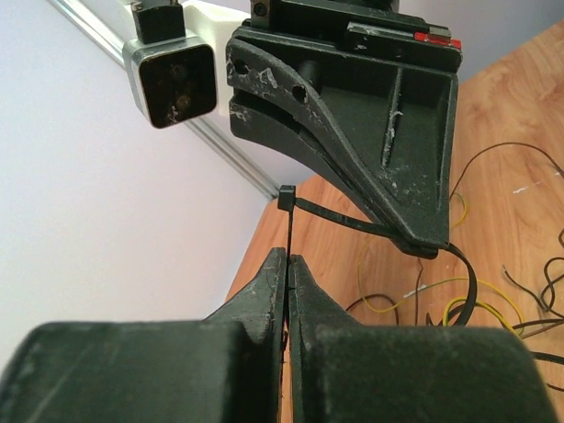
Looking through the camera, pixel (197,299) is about 68 cm away.
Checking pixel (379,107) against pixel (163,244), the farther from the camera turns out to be pixel (163,244).
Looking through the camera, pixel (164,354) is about 3 cm away.
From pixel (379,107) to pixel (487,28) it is 55 cm.
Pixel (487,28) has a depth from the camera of 56 cm.
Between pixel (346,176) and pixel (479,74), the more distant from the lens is pixel (479,74).
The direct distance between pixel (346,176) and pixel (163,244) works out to 60 cm.
